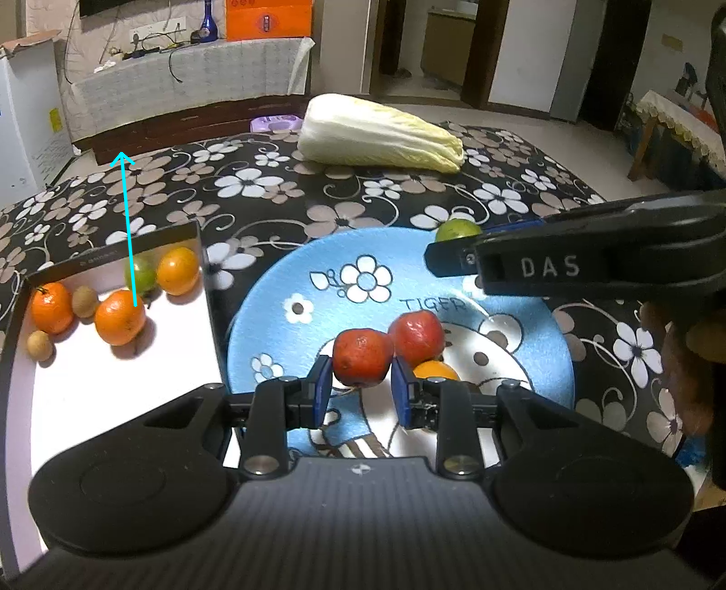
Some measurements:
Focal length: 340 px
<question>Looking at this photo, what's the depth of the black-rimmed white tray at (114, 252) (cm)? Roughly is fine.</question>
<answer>21</answer>
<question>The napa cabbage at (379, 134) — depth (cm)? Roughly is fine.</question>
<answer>36</answer>
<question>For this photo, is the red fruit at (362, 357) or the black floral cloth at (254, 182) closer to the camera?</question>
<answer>red fruit</answer>
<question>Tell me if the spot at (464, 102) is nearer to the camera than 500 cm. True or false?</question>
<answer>true</answer>
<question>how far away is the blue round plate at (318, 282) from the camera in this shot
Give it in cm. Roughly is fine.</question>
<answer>24</answer>
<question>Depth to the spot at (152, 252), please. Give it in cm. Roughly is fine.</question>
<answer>23</answer>
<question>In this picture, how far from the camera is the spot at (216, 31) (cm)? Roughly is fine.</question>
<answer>131</answer>
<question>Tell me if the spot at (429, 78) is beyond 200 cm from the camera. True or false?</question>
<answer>true</answer>
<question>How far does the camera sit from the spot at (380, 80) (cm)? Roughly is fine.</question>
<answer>255</answer>
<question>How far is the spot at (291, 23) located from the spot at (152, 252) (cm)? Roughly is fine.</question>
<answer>158</answer>
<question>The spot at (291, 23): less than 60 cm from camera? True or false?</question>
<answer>false</answer>
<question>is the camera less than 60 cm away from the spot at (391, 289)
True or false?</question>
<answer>true</answer>
